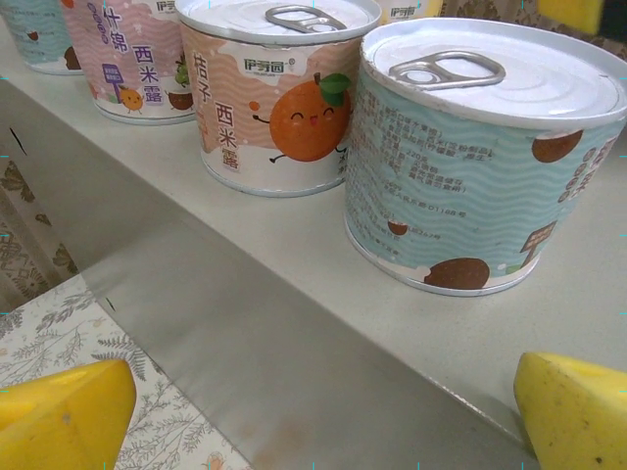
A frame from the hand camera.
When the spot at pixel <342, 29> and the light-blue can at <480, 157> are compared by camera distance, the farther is the spot at pixel <342, 29>.
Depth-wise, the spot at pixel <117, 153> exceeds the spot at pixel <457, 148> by 8.3 centimetres.
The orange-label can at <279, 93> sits 12.6 centimetres from the camera.
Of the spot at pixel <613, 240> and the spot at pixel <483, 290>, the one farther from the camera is the spot at pixel <613, 240>.
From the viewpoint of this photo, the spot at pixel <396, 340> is 11.1 centimetres away.
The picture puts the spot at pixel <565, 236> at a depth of 14.7 centimetres.
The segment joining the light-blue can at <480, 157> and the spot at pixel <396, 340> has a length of 5.6 centimetres.
